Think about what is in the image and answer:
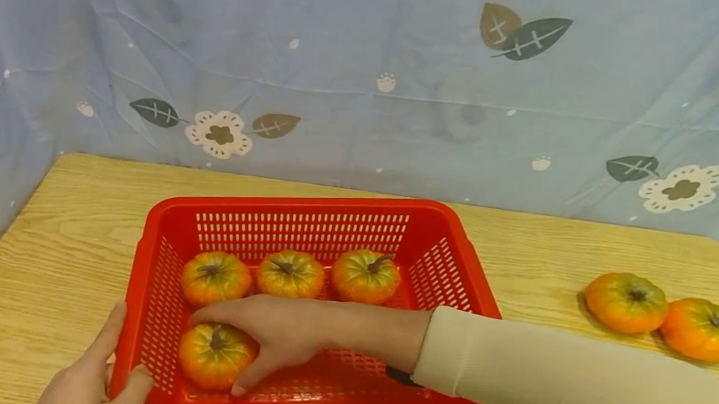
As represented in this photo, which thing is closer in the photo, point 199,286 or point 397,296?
point 199,286

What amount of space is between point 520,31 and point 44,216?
0.621 meters

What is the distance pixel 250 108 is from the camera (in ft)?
1.809

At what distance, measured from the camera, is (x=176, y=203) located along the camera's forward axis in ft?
1.449

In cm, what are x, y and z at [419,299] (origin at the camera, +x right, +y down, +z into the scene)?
(7.0, 12.9, 51.5)

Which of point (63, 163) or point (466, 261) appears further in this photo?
point (63, 163)

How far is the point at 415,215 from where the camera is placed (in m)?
0.520

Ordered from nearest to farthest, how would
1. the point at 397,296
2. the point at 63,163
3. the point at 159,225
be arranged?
1. the point at 159,225
2. the point at 397,296
3. the point at 63,163

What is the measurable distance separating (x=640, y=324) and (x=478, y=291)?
230 mm

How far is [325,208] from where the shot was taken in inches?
19.98

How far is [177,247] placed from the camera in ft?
1.491

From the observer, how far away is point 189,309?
442 millimetres

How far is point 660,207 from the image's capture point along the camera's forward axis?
2.239ft

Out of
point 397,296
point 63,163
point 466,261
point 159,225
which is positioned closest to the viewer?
point 159,225

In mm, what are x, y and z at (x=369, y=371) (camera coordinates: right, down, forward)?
(11, 207, 461)

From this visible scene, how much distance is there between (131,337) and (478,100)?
0.477 m

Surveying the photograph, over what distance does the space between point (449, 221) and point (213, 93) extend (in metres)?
0.337

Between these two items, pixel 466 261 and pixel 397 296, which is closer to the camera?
pixel 466 261

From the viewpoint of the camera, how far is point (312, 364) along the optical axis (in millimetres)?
452

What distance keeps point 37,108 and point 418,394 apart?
2.017 feet

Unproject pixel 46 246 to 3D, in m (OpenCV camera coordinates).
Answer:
(-0.400, 0.060, 0.481)

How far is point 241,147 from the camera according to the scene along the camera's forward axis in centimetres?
60.2

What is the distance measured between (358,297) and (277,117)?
0.909 ft
